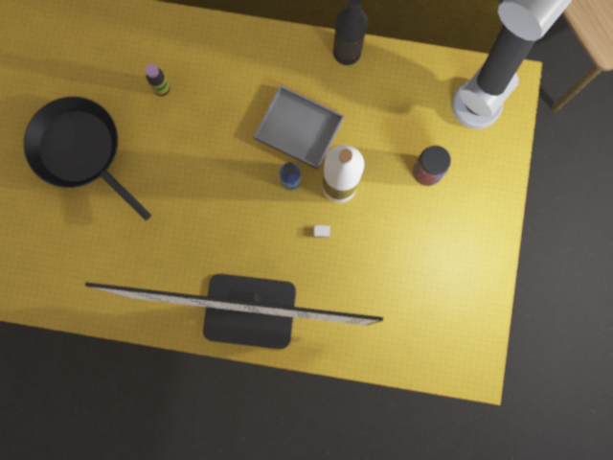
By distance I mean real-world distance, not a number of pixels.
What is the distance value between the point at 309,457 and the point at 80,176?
130.7 cm

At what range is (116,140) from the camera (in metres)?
1.863

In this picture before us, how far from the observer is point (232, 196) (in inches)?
74.12

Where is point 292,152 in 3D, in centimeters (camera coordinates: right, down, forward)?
(-3.6, -19.9, 189.8)

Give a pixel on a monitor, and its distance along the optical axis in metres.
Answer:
(241, 321), 1.824 metres

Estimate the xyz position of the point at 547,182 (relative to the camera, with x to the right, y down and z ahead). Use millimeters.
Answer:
(897, -177, 2735)

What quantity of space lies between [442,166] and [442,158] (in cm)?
1.9

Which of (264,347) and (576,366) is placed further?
(576,366)

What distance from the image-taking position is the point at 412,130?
191.2 cm

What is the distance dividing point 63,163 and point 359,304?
2.756 ft

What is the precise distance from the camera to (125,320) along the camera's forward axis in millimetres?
1833

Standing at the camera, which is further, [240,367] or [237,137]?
[240,367]

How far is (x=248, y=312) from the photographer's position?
71.96 inches

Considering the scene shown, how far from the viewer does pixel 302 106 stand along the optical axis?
6.289 feet

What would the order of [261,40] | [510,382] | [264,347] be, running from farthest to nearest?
1. [510,382]
2. [261,40]
3. [264,347]

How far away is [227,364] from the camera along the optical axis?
2.628 meters

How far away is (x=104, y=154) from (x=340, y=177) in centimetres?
65.3

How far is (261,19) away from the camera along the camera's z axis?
6.419ft

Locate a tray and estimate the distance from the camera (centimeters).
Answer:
(299, 126), 190.9 centimeters
